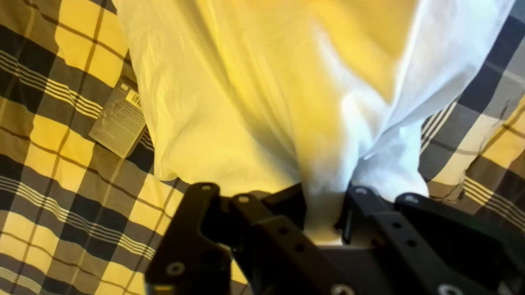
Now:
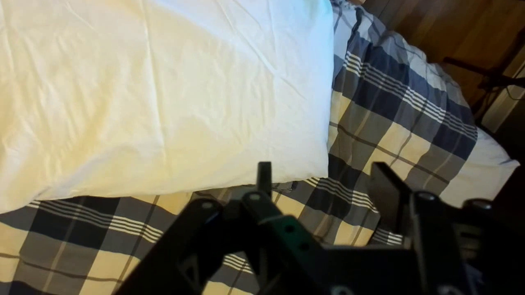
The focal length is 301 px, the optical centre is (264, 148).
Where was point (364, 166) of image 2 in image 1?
out of view
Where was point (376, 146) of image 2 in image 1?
out of view
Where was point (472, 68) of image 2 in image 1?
out of view
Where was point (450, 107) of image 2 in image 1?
out of view
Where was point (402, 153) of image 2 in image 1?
out of view
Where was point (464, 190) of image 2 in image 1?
out of view
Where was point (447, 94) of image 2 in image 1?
out of view
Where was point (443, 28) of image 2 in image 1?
out of view
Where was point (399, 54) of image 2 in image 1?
out of view
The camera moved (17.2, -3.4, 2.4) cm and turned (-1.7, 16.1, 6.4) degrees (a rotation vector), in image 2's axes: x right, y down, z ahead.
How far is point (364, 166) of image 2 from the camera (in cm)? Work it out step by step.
Match in image 1: out of view, so can't triangulate
Depth: about 82.8 cm
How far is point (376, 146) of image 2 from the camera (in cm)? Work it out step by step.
Match in image 1: out of view, so can't triangulate
Depth: about 81.3 cm
